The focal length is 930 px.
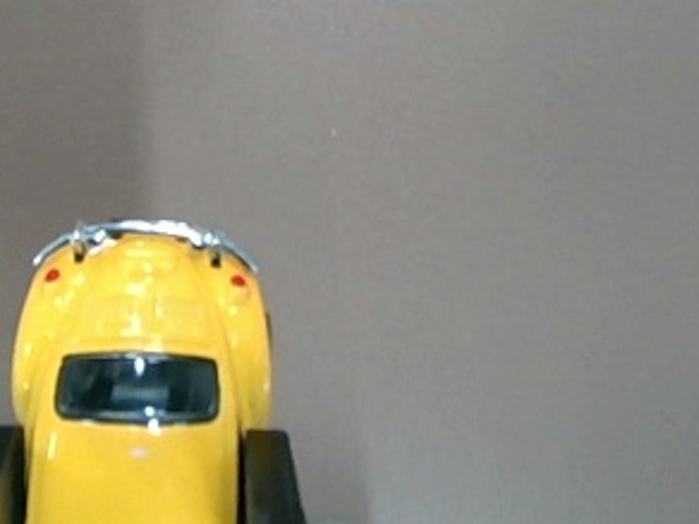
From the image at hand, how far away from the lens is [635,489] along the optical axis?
32.2 cm

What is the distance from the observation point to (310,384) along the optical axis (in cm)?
30.1

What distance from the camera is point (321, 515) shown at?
12.14 inches

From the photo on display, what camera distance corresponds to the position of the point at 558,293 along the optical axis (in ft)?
1.011

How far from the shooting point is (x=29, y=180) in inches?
10.91

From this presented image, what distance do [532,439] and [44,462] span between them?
0.650 ft

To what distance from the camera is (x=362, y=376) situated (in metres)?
0.303

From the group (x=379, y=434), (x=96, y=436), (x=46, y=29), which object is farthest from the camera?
(x=379, y=434)

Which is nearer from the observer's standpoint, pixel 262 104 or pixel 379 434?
pixel 262 104

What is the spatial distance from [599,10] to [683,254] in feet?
0.267

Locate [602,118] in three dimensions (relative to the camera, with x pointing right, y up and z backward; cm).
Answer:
(7.8, 4.5, -30.1)

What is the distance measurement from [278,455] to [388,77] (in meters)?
0.165

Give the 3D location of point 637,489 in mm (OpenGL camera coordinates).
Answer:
(90, -71, -322)

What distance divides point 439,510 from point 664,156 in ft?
0.434

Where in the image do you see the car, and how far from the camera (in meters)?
(140, 503), 0.149 meters

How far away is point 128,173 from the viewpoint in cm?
28.1

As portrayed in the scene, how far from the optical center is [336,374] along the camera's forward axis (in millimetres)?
302

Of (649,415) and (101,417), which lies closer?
(101,417)
